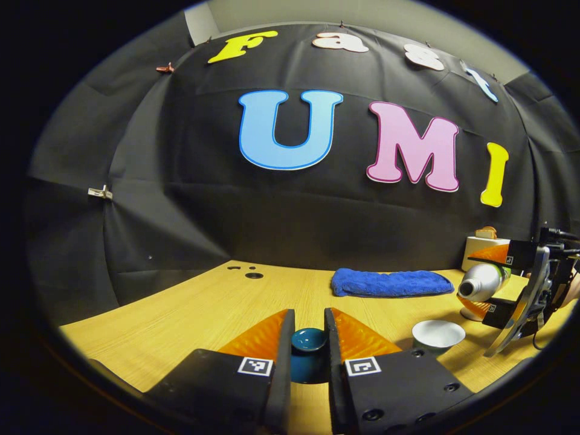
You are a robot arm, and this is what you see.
**Question:** Estimate depth: the wooden table near (194, 314). Give it in centimeters.
**Answer:** 26.9 cm

**Question:** Camera distance of the spot at pixel (313, 80) in centimeters?
**Answer:** 50.6 cm

**Question:** Which is nearest the camera out of the white teacup near (438, 335) and the folded blue towel near (389, 283)?
**Answer:** The white teacup

**Question:** From where this photo was taken, how far away is the spot at pixel (265, 146) in centimeters?
**Answer:** 55.5 cm

**Question:** Distance of the dark teal teacup lid near (309, 345) from the lens in centimeters?
**Answer:** 9.7 cm

